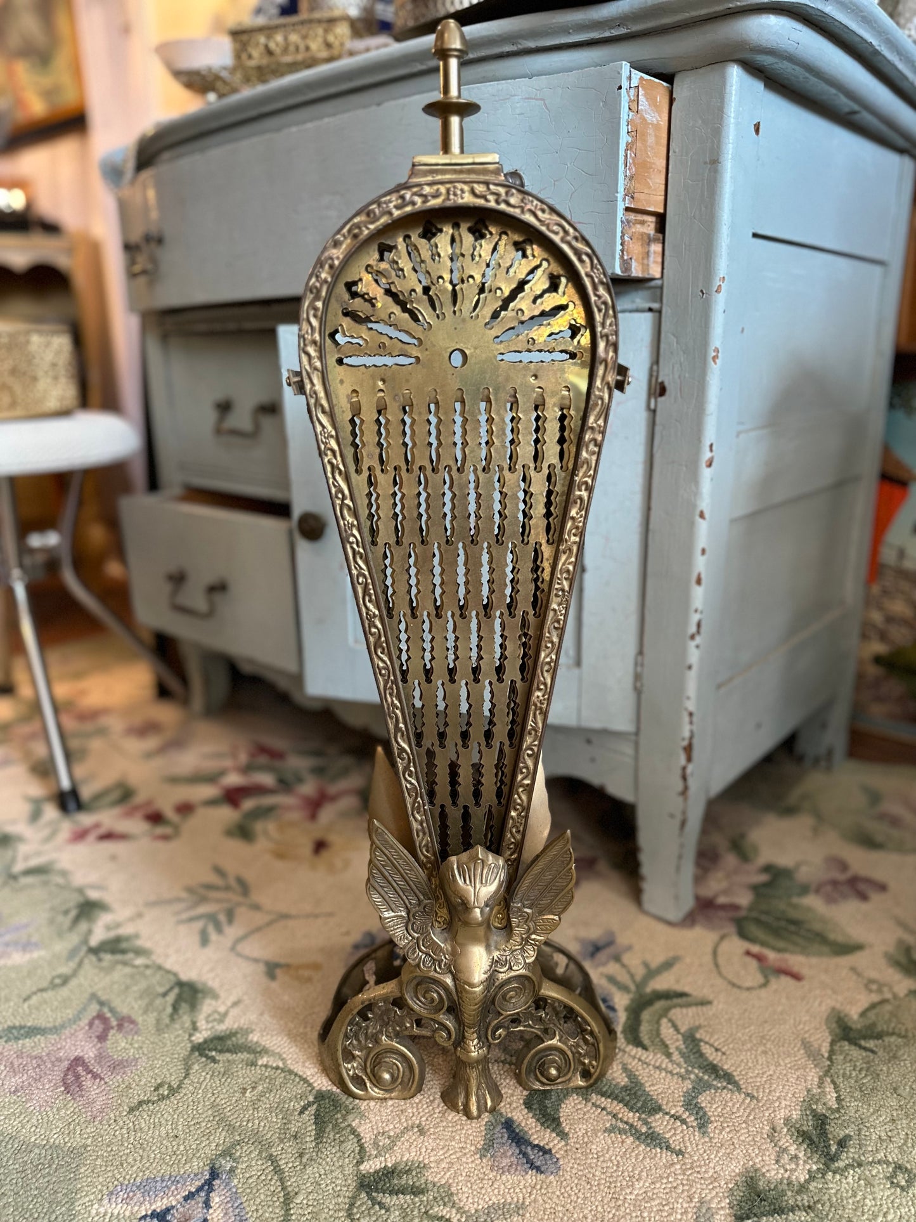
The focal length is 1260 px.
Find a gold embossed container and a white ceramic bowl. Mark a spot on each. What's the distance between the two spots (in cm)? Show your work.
Gold embossed container: pixel (287, 45), depth ≈ 174.9 cm
White ceramic bowl: pixel (196, 54), depth ≈ 189.5 cm
Difference in the image plane ≈ 16.6 cm
Depth difference = 189.5 - 174.9 = 14.6 cm
Total distance = √(difference in the image plane² + depth difference²) = √(16.6² + 14.6²) = 22.1 cm
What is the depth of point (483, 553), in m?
1.297
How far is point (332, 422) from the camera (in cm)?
124.8
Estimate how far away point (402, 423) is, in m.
1.255
